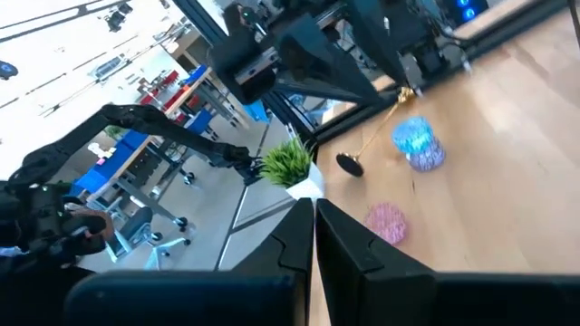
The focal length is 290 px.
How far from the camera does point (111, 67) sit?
4525mm

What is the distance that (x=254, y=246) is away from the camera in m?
2.29

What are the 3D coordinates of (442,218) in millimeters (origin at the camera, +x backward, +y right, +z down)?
(-424, 223, 83)

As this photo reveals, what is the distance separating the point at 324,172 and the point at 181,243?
3.02 metres

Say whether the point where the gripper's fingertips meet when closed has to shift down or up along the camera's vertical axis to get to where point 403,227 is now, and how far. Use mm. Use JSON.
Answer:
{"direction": "down", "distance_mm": 80}

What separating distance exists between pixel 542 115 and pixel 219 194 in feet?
11.18

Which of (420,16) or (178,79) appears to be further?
(178,79)

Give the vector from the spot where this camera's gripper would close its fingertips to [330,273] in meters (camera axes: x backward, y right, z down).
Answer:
(0.023, 0.002, 0.014)

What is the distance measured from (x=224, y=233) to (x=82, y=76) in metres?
3.48

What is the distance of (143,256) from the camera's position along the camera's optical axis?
3439 millimetres

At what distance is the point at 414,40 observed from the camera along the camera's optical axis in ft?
1.99

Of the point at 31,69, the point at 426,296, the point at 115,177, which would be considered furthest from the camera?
the point at 31,69

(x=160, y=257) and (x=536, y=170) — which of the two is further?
(x=160, y=257)

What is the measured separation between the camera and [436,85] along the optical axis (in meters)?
0.66

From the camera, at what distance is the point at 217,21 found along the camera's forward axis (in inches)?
26.72

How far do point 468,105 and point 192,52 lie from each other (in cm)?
539.2

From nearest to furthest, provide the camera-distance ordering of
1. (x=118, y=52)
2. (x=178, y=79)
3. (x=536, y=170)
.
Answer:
(x=536, y=170), (x=118, y=52), (x=178, y=79)

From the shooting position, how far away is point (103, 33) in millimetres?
4444

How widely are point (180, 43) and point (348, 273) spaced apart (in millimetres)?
5715

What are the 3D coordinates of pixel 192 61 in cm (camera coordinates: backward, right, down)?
(-520.5, -170.4, -177.6)

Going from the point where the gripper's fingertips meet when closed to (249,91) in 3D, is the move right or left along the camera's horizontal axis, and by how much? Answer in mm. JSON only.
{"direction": "left", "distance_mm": 43}

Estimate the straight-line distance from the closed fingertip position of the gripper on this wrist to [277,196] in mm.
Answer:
2510

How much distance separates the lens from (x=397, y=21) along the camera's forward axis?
1.954ft

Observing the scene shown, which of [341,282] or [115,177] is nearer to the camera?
[341,282]

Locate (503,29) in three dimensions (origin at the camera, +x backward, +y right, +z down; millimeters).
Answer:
(-609, 448, -275)

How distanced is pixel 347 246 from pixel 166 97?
5.43 metres

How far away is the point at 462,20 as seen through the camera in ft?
7.75
